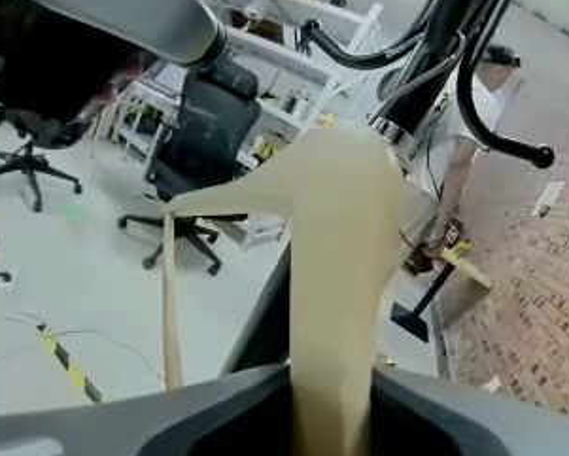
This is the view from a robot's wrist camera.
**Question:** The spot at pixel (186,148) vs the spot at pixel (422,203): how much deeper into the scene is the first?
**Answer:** 48.7 cm

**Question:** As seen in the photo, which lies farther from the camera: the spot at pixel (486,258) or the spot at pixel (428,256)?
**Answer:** The spot at pixel (486,258)

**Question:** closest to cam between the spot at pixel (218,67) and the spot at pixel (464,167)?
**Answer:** The spot at pixel (464,167)

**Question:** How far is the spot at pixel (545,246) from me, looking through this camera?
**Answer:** 118.8 cm

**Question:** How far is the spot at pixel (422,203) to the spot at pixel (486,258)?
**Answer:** 137.4 cm

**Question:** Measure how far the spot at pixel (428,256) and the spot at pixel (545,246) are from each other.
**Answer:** 81.8 cm

